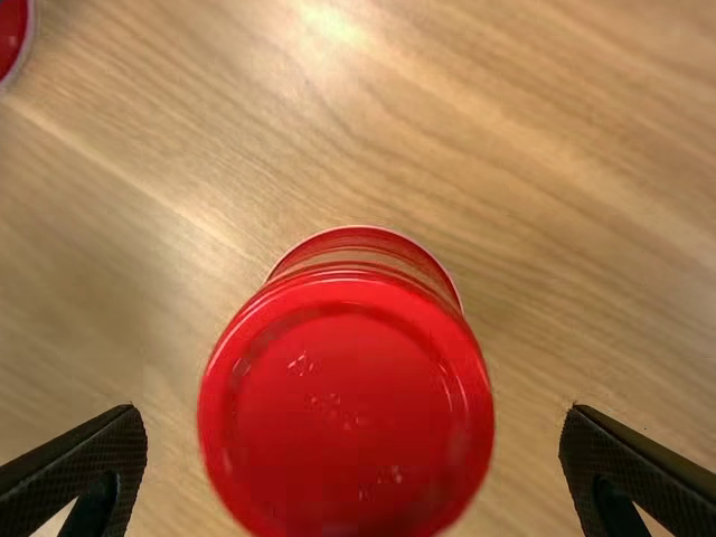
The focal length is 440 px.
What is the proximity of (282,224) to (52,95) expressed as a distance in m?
0.126

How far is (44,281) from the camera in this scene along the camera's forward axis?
207 mm

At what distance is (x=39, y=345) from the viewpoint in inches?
8.18

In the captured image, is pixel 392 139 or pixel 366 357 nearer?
pixel 366 357

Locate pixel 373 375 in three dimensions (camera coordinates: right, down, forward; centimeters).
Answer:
(0.4, 2.1, 8.7)

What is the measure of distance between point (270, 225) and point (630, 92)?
0.173 meters

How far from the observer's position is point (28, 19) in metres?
0.202

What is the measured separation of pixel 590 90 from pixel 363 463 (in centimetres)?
19.1

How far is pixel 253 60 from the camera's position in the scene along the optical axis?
199mm

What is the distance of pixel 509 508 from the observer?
20.2 cm

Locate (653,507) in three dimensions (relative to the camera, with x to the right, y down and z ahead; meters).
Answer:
(0.047, 0.036, 0.066)

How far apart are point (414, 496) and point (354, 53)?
0.597 feet

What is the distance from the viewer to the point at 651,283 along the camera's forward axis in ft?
0.640

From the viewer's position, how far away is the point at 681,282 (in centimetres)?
19.4

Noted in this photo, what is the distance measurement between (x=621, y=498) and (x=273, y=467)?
0.066 metres

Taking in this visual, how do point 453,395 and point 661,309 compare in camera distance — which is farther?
point 661,309

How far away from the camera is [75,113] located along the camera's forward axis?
0.203 metres

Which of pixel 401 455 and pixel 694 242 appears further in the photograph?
pixel 694 242

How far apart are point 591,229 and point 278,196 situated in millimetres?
143

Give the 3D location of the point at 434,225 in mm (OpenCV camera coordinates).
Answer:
(38, -21, 198)

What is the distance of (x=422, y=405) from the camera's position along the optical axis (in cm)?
8.7
